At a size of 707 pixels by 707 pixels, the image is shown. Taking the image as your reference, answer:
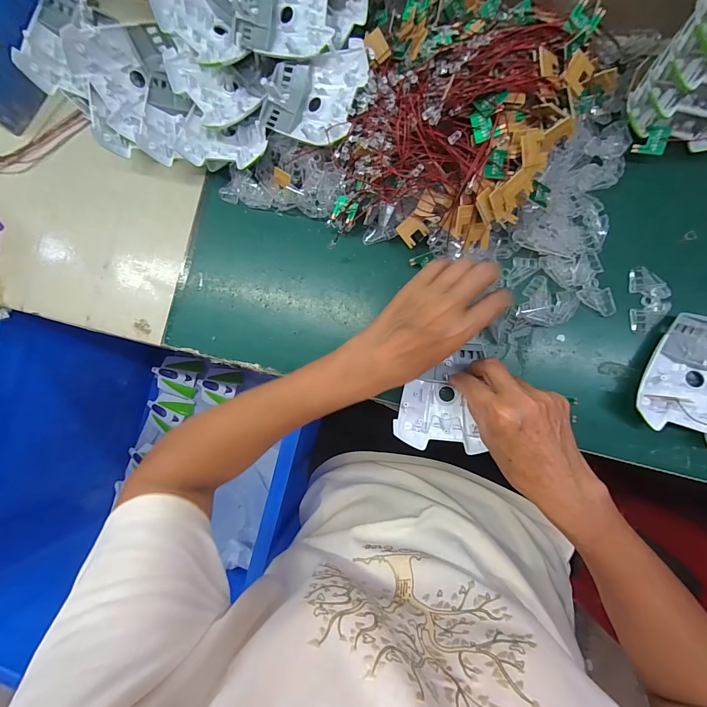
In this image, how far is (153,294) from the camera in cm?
41.8

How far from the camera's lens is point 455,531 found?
36.3 cm

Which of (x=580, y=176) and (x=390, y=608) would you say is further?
(x=580, y=176)

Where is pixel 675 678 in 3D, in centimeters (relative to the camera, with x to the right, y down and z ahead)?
(24.2, 24.4, 25.7)

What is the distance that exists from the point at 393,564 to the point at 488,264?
0.285 meters

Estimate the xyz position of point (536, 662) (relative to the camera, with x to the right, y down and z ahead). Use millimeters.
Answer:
(118, 200, 222)

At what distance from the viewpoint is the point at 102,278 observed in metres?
0.430

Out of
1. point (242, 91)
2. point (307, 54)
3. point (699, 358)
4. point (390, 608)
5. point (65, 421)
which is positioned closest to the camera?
point (390, 608)

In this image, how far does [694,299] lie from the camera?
0.323 meters

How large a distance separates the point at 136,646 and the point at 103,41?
537 millimetres

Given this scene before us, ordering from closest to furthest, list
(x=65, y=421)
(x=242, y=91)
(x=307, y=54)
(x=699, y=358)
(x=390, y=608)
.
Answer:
1. (x=390, y=608)
2. (x=699, y=358)
3. (x=307, y=54)
4. (x=242, y=91)
5. (x=65, y=421)

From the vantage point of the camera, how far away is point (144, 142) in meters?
0.375

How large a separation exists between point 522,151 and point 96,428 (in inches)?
35.72

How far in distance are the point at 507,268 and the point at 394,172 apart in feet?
0.504

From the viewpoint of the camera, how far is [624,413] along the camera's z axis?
1.099 ft

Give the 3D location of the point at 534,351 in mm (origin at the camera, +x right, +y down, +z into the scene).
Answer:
(184, -2, 349)

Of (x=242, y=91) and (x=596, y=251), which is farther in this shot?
(x=242, y=91)

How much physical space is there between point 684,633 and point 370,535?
253 millimetres

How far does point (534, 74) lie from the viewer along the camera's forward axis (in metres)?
0.283

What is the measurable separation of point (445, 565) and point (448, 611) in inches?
1.55

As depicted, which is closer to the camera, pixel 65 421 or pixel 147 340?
pixel 147 340

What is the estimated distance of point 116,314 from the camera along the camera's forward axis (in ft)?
1.391

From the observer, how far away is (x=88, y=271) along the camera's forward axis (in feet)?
1.421
